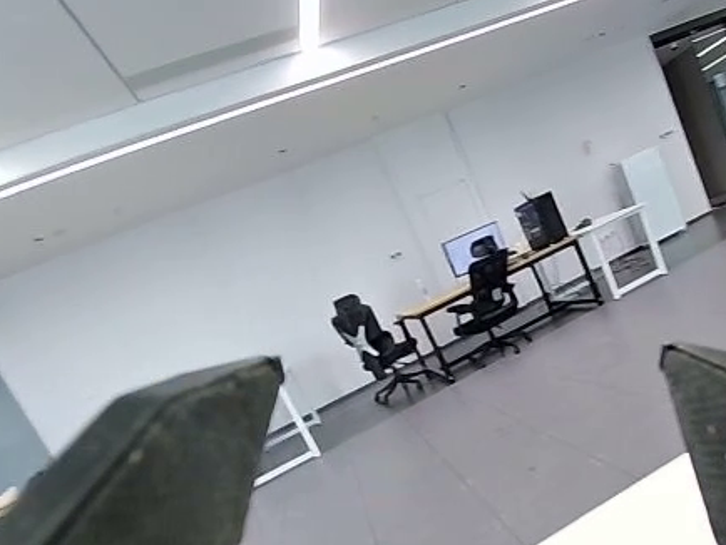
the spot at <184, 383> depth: 8cm
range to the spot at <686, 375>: 8cm
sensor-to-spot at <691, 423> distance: 7cm
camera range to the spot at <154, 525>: 6cm
